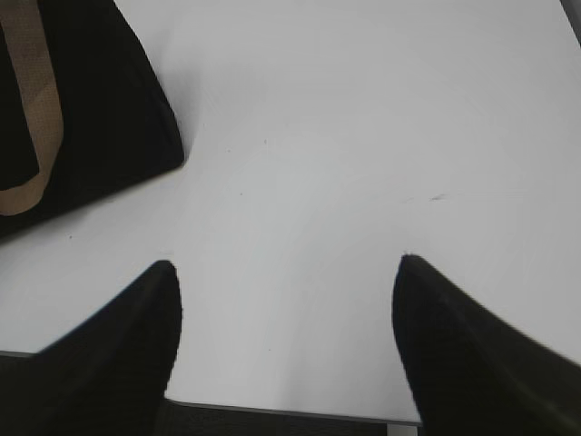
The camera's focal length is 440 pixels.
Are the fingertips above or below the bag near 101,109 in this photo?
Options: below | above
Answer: below
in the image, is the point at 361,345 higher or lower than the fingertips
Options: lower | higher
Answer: lower
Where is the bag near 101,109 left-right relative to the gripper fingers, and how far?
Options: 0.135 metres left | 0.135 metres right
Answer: 0.135 metres left
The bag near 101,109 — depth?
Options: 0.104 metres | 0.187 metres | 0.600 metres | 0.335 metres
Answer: 0.335 metres
